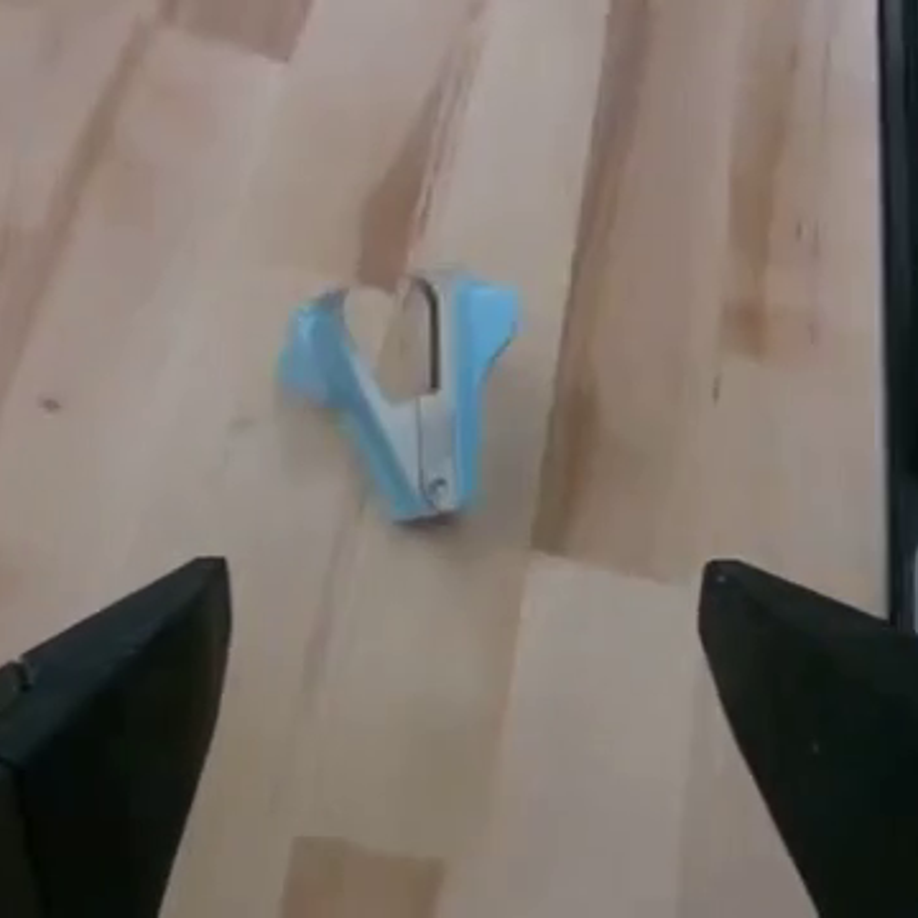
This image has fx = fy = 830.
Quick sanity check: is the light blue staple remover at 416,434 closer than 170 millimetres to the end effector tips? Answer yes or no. Yes.
